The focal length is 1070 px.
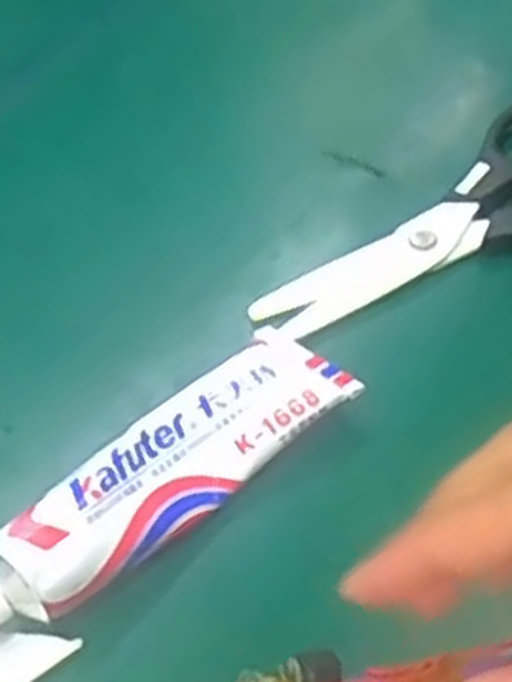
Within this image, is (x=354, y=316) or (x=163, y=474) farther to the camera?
(x=354, y=316)

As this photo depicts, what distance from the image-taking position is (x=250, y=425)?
36.4cm

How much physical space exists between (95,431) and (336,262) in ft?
0.372

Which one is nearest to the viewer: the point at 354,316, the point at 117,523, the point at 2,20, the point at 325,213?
the point at 117,523

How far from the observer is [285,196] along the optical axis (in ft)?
1.535

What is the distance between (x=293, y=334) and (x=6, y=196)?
0.145 m

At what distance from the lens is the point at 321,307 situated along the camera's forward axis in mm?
414

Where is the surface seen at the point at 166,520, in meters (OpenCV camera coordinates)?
(-0.029, 0.059, 0.350)

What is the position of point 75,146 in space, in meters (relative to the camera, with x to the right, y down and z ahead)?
(-0.076, -0.081, 0.487)

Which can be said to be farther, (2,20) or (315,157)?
(2,20)

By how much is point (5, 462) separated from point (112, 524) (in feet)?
0.225

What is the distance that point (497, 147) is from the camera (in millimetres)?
458

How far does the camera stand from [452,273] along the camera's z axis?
0.426 meters

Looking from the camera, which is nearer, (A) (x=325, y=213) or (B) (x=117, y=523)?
(B) (x=117, y=523)

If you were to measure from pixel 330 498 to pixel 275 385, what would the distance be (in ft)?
0.154

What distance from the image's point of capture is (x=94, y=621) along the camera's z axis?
339 millimetres

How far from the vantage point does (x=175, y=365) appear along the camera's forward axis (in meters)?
0.411

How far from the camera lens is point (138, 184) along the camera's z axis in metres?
0.477

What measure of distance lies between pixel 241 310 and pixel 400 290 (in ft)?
0.205

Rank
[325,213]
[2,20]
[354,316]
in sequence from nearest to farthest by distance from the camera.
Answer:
[354,316]
[325,213]
[2,20]

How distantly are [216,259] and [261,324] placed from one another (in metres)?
0.045

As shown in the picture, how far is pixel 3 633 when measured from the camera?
33.4cm

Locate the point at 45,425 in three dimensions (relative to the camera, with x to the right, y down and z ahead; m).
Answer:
(-0.076, 0.031, 0.399)
